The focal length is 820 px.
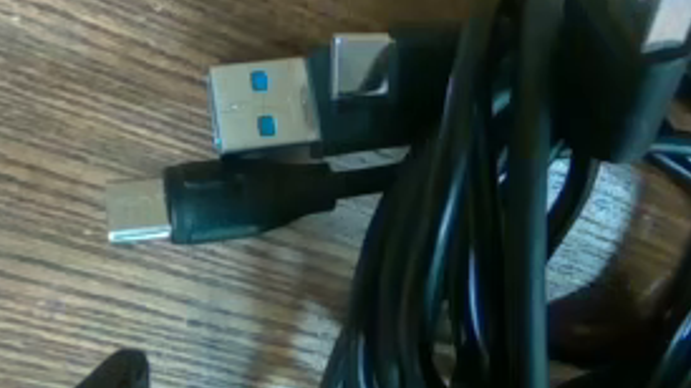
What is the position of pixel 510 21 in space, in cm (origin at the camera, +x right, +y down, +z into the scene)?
(2.1, -2.2, 10.4)

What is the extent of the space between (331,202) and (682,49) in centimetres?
4.9

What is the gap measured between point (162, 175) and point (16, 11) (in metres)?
0.029

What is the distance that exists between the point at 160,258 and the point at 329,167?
0.091 feet

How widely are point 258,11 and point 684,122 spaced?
0.072 metres

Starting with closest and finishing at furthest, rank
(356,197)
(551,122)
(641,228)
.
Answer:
(551,122), (356,197), (641,228)

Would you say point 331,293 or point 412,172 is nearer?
point 412,172

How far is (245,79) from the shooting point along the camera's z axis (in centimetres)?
10.6

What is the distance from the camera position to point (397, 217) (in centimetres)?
10.6

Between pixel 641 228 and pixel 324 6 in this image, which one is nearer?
pixel 324 6

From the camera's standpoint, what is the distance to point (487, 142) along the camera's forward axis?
10.0cm

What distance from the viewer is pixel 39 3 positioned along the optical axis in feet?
0.318

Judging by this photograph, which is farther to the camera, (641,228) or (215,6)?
(641,228)

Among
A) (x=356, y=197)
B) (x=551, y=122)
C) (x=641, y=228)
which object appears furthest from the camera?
(x=641, y=228)

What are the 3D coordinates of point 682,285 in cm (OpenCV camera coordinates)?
(5.8, 1.6, 14.6)

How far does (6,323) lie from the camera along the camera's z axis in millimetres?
114

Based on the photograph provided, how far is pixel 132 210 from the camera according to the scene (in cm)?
11.2

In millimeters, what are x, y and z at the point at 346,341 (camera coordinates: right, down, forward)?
(0, 20, 118)

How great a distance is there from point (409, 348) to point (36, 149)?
0.054m

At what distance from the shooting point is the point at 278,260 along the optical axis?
0.124 meters

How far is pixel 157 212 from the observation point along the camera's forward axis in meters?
0.113

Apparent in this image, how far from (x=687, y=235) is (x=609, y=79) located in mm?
67

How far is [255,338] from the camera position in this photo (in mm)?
129
